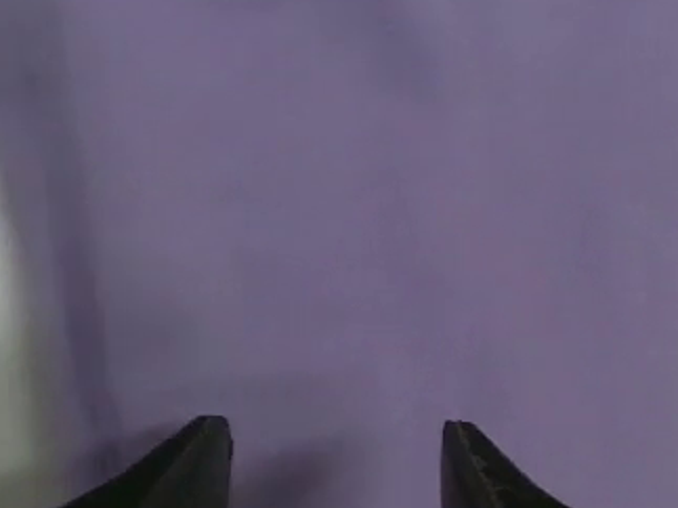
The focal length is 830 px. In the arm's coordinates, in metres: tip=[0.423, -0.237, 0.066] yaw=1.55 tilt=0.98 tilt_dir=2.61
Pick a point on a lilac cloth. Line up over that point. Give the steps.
Lilac cloth: pixel (389, 137)
Spot straight below the gripper: (220, 407)
Offset right in the picture ≈ 0.045 m
Offset up in the picture ≈ 0.064 m
Picture right, in the arm's axes = (cos(yaw), sin(yaw)) = (cos(1.55), sin(1.55)) = (0.021, 1.000)
Picture up, in the arm's axes = (-sin(yaw), cos(yaw)) = (-1.000, 0.021)
Move = offset right × picture right + offset up × picture up = 0.045 × (0.021, 1.000) + 0.064 × (-1.000, 0.021) = (-0.063, 0.046) m
Target = tip + move = (0.423, -0.237) + (-0.063, 0.046) = (0.360, -0.191) m
Distance to move = √((-0.063)² + 0.046²) = 0.078 m
Lined up before the move (within 0.02 m)? 0.078 ≥ 0.02, so no
